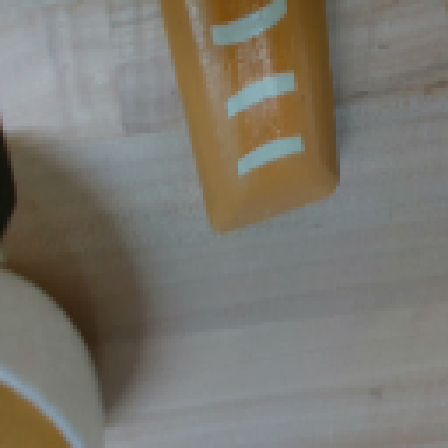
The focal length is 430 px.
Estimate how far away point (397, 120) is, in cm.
15.2
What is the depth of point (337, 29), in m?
0.14
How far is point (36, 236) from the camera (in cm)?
16.7
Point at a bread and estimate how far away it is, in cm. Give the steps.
Pixel: (260, 106)
Edges: (188, 116), (331, 100)
Size in pixels = √((331 − 188)² + (116 − 100)²) = 144 px
True size ≈ 4.4 cm
Distance from the camera = focal length × true size ÷ size in pixels = 430 × 4.4 ÷ 144 = 13.1 cm
